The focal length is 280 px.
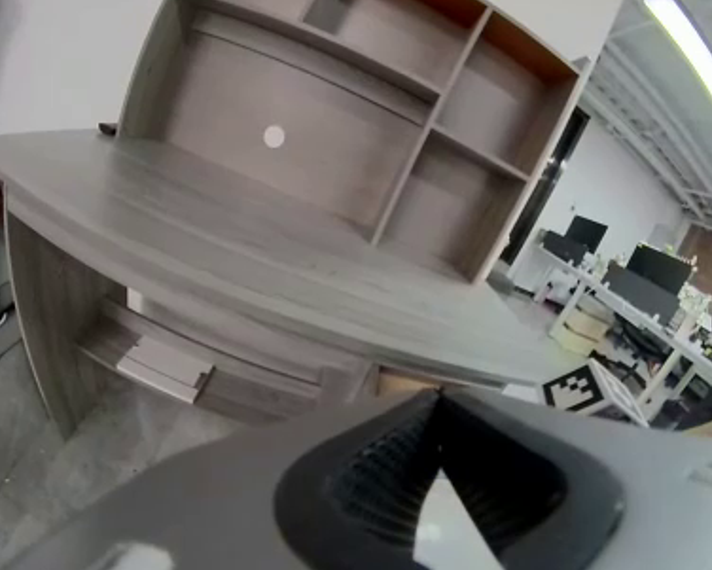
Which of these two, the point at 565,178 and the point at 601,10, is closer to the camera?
the point at 601,10

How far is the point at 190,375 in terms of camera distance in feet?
2.115

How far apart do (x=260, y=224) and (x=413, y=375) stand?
0.341 m

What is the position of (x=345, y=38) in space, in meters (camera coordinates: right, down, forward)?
(-0.052, -0.534, 0.506)

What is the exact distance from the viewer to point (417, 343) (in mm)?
328

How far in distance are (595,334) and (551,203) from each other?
1696 millimetres

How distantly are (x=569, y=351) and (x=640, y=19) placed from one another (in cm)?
307.3

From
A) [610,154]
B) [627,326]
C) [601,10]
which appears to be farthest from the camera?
[610,154]

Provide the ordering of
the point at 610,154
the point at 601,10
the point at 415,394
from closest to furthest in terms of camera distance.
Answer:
the point at 415,394 → the point at 601,10 → the point at 610,154

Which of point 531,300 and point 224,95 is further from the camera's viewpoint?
point 531,300

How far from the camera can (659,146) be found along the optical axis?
2006mm

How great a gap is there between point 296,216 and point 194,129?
1.202ft

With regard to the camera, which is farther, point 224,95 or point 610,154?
point 610,154

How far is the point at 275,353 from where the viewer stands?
71.0 cm

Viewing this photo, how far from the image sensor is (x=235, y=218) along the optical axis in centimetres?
43.8

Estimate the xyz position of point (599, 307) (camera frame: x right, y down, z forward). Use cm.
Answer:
(245.4, 30.5, 226.6)

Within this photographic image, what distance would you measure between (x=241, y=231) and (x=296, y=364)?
1.363ft

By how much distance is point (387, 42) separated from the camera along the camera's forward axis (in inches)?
19.80

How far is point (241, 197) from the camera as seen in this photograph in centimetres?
52.3

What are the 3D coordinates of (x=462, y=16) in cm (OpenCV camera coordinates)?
(19.5, -57.3, 42.3)

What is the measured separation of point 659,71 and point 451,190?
283.7 cm

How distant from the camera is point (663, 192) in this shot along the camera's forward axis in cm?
253.6

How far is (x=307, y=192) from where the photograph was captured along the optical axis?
66.6cm
